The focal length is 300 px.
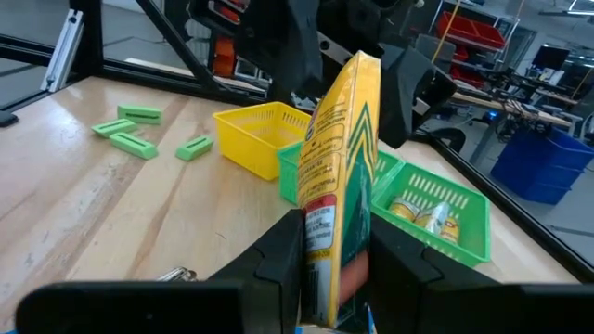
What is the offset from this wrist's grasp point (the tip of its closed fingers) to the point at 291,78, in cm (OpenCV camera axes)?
(-1.4, -5.7, 1.9)

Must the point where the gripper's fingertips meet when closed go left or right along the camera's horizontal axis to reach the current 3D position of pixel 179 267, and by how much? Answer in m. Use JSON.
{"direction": "left", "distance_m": 0.104}

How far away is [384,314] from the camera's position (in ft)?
0.25

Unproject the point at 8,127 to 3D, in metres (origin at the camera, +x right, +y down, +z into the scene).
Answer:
(-0.348, -0.050, 0.359)

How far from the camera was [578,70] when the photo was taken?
3971 millimetres

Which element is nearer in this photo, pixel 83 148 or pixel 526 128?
pixel 83 148

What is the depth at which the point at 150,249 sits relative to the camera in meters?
0.26

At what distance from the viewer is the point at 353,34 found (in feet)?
0.63

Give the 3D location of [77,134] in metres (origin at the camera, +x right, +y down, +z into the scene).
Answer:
(-0.282, -0.044, 0.380)

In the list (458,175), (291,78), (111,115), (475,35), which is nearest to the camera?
(291,78)

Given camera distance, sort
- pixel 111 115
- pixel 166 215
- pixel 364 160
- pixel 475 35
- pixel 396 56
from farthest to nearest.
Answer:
pixel 475 35 → pixel 111 115 → pixel 166 215 → pixel 396 56 → pixel 364 160

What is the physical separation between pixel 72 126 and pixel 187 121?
0.506 feet

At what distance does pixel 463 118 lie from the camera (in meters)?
4.24

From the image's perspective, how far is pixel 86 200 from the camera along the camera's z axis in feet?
0.94

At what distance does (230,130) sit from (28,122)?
0.26 metres

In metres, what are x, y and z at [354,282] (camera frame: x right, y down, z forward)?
(0.015, 0.030, 0.079)

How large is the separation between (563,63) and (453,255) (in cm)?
529.3

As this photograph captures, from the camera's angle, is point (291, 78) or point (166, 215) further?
point (166, 215)

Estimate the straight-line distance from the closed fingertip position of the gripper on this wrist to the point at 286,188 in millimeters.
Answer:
249

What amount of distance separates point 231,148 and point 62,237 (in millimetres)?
206

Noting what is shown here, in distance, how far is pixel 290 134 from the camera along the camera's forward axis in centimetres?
50.9

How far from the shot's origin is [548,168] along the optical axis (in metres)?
2.62

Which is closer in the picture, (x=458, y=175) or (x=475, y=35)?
(x=458, y=175)

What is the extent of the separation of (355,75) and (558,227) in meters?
3.19

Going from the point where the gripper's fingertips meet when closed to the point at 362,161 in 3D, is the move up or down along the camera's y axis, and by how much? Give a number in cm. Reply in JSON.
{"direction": "up", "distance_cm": 2.1}

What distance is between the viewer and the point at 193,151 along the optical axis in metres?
0.39

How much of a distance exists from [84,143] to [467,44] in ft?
14.78
